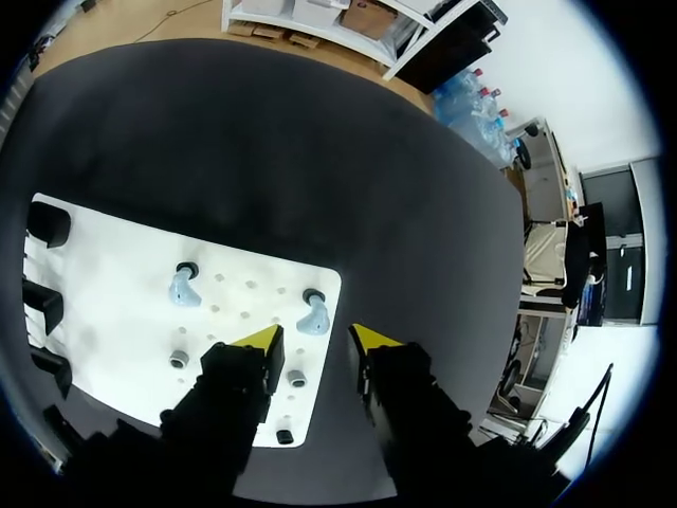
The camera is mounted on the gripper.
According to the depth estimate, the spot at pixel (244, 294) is 12.7 cm from the camera.
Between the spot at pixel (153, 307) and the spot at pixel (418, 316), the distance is 20.7 cm.
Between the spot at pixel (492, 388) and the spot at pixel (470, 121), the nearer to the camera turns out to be the spot at pixel (492, 388).
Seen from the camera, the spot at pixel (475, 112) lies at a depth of 94.7 cm.
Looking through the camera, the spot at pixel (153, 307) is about 10.6 cm away.
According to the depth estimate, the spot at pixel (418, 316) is 18.2 cm from the camera.
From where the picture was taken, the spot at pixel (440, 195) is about 20.1 cm away.
